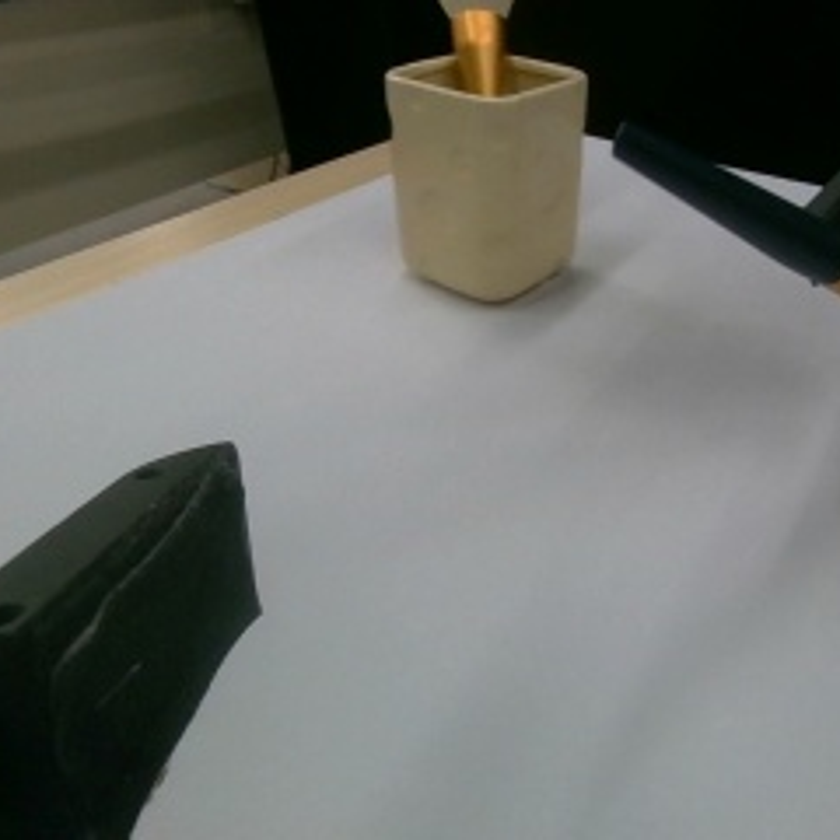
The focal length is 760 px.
(1) Would a 4.5 centimetres slot accommodate the cup at (484,148) widthwise?
Solution: No
